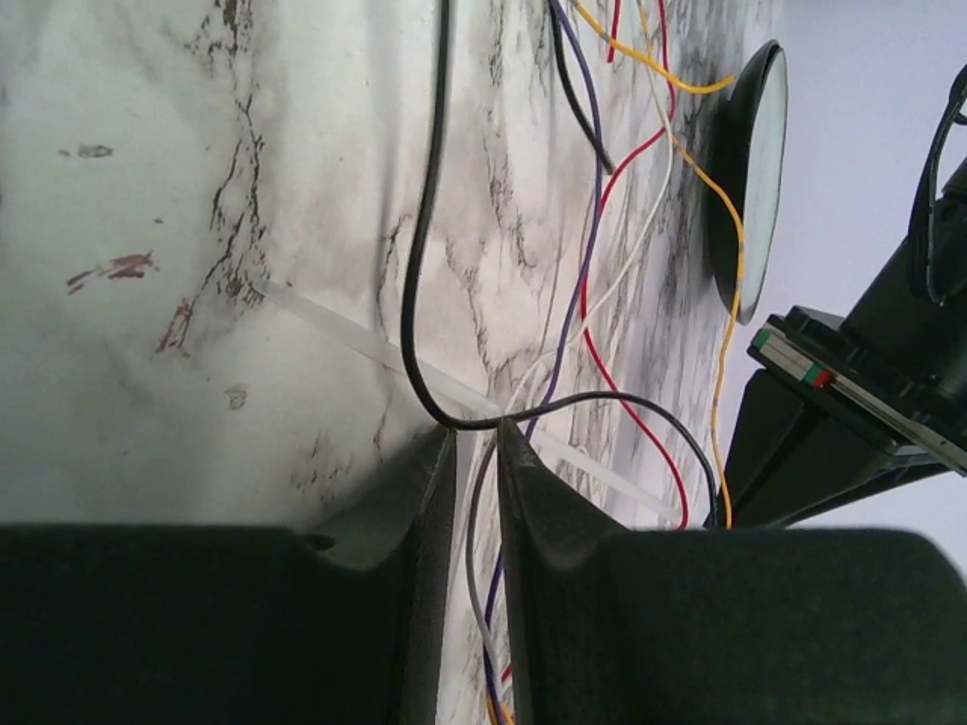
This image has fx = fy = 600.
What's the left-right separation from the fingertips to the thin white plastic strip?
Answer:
2.2 cm left
